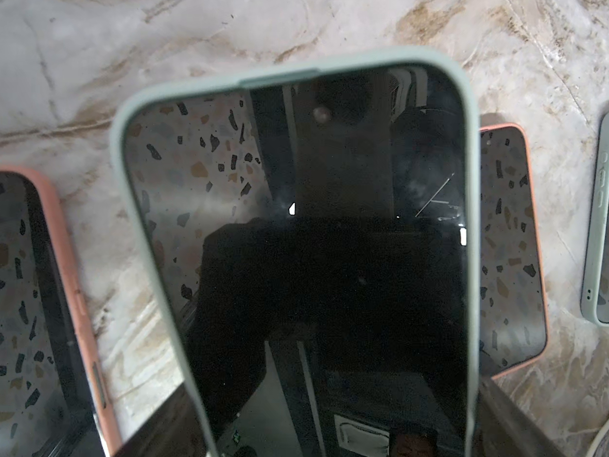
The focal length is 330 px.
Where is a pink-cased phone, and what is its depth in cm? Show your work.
Location: (515, 321)
Edges: (513, 124), (513, 370)
Size in the image = 370 − 124 = 246 px
True size ≈ 14.9 cm
Distance from the camera = focal length × true size ÷ size in the image = 330 × 14.9 ÷ 246 = 20.0 cm
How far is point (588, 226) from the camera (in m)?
0.242
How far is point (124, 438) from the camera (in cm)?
15.9
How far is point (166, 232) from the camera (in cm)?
7.2
